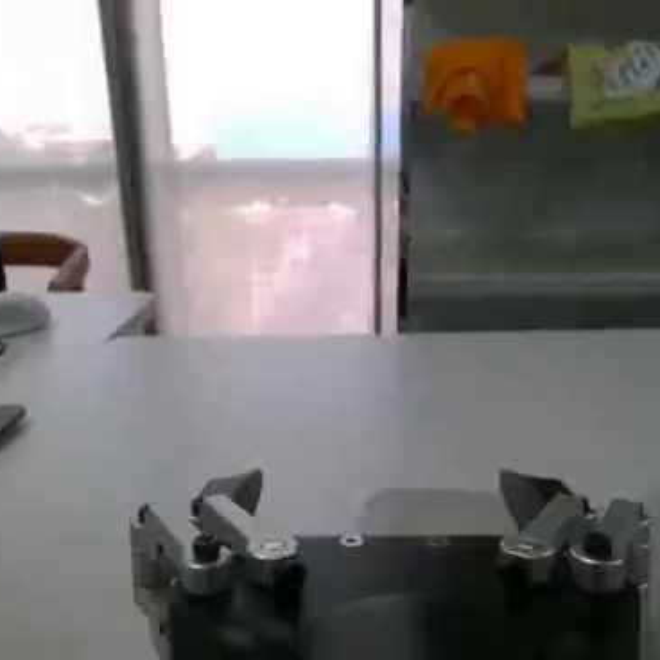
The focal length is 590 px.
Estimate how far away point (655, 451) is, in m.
0.382
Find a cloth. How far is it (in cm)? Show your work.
Position in the image: (476, 67)
Edges: (427, 86), (524, 86)
Size in pixels = 524 − 427 = 97 px
Actual size ≈ 17.2 cm
Depth = focal length × actual size / size in pixels = 590 × 17.2 / 97 = 104.6 cm
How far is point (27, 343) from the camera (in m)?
0.604
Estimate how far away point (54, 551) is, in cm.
29.2
